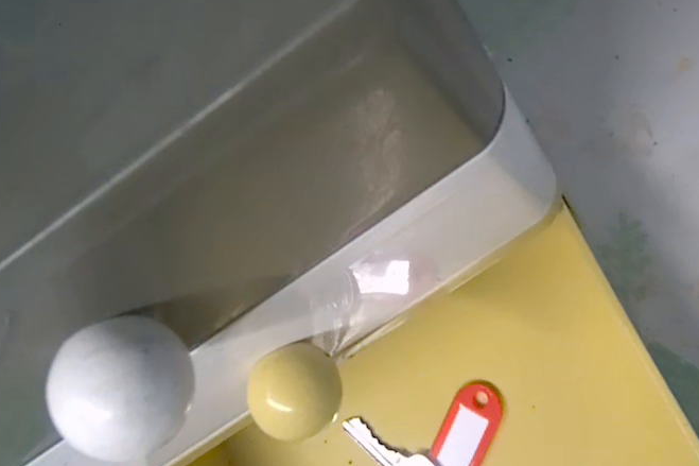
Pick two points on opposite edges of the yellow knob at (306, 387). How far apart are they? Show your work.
Real span: about 2.8 cm
Endpoints: (249, 409), (340, 375)
Apparent span = sqrt((340 - 249)^2 + (409 - 375)^2) = 97 px
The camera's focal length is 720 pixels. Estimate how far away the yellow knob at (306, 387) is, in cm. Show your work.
Depth = focal length * real span / apparent span = 720 * 2.8 / 97 = 20.8 cm
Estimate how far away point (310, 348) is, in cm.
22.1
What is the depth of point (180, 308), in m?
0.16
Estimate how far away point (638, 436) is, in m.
0.29
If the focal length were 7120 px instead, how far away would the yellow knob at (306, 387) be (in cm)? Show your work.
Depth = focal length * real span / apparent span = 7120 * 2.8 / 97 = 205.5 cm
